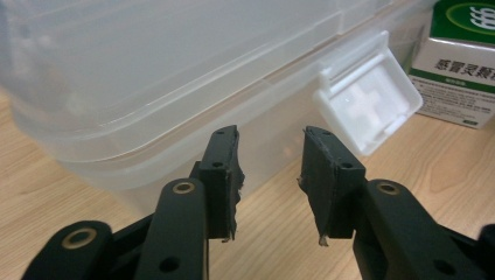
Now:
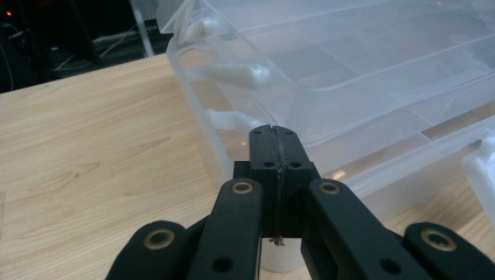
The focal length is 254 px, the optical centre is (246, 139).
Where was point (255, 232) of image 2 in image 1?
on the gripper
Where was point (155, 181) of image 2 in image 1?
[55, 174]
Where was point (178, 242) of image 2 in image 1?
on the gripper
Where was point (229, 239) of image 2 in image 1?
on the gripper
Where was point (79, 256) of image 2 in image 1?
out of view
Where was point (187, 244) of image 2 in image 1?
on the gripper
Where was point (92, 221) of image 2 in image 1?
out of view
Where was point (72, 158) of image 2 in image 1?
out of view
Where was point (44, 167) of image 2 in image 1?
out of view
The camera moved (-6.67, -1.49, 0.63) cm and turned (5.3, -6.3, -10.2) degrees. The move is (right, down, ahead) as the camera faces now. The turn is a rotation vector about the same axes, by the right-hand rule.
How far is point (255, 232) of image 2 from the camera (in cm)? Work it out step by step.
In image 1: it moves with the camera, so can't triangulate
Estimated depth ≈ 5.7 cm
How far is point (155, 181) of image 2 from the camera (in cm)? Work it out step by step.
In image 1: (55, 174)
Lens distortion: small
With the camera's turn undone = (55, 174) rotated by (-5.3, 6.3, 10.2) degrees = (89, 165)
Disparity in x = 89 − 155 = -66 px
Pixels from centre = 89 − 246 = -157 px
Depth = (focal length × move right − pixels from centre × move ahead) / disparity = (254 × (-6.67) − (-157) × 0.63) / (-66) = (-1694.18 − (-98.91)) / (-66) = -1595.27 / (-66) = 24.2 cm
